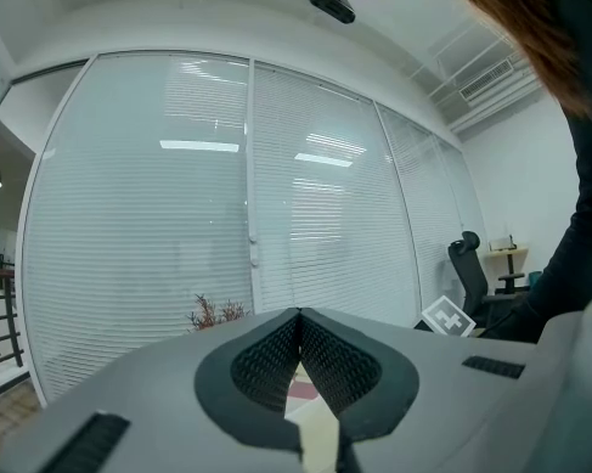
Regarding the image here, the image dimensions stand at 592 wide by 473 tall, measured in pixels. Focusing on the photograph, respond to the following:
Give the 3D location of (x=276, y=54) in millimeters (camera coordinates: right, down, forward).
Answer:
(-151, -1361, 995)

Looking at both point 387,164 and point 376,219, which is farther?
point 387,164

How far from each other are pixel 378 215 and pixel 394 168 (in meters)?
0.481

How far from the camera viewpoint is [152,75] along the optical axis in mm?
621

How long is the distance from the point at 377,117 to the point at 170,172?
154.8 centimetres

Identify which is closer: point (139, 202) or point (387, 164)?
point (139, 202)

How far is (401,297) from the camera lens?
3.388 feet

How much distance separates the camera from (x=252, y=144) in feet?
2.634

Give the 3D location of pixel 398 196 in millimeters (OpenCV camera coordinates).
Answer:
(721, -275, 1172)

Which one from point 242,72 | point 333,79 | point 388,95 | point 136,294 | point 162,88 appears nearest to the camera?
point 136,294

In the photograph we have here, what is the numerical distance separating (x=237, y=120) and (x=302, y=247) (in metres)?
0.704

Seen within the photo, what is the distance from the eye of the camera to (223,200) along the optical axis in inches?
28.32

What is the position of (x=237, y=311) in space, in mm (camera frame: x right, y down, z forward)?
(-180, 235, 539)

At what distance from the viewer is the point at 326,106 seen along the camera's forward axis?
105.6cm

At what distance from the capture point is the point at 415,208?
1.232m

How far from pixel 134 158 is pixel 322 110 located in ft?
3.597

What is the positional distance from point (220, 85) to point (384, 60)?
2.586 metres

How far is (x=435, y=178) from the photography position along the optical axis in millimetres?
1506

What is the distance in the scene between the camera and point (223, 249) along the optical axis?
0.694 meters

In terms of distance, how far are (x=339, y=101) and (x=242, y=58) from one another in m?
0.746

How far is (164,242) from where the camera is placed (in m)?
0.606

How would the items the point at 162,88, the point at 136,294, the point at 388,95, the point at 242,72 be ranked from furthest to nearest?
the point at 388,95 → the point at 242,72 → the point at 162,88 → the point at 136,294

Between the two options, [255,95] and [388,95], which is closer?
[255,95]
